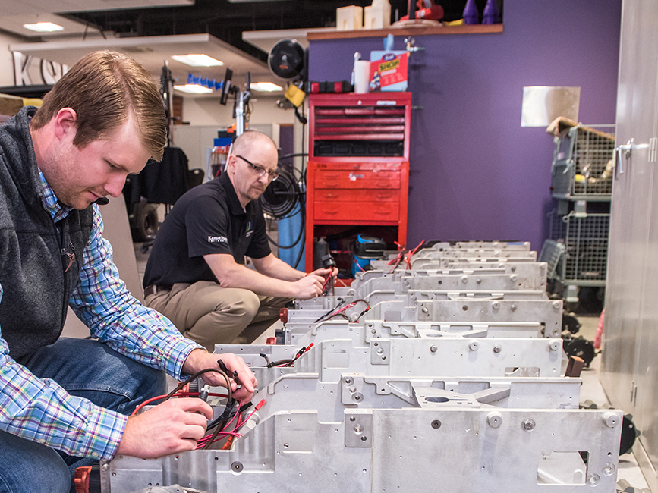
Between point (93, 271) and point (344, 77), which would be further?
point (344, 77)

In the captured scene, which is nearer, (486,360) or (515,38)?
(486,360)

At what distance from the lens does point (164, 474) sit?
1.02 m

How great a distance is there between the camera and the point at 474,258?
3017 mm

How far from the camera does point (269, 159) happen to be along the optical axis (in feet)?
8.13

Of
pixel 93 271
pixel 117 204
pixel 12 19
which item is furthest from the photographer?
pixel 12 19

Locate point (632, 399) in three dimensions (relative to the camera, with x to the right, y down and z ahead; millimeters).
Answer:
(1006, 512, 2278)

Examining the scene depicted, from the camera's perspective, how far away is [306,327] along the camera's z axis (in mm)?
1741

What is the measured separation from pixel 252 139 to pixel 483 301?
3.59 ft

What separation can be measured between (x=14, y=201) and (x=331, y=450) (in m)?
0.67

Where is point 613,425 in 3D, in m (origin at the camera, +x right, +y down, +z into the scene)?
(0.43, 0.27, 1.04)

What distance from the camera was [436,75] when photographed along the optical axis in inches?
194

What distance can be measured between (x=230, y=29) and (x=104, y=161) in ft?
31.3

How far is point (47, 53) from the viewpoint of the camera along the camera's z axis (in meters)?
9.31

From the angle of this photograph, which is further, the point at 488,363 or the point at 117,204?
the point at 117,204

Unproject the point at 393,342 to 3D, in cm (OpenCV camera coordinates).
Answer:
(15, 22, 153)

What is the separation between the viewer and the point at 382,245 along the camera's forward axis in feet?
14.3

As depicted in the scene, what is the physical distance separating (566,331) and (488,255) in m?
0.61

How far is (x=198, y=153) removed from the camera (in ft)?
32.7

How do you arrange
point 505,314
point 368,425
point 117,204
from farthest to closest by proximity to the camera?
1. point 117,204
2. point 505,314
3. point 368,425

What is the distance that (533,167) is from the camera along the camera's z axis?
5004 mm

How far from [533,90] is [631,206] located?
2.74m

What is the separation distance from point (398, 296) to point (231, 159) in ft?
2.96
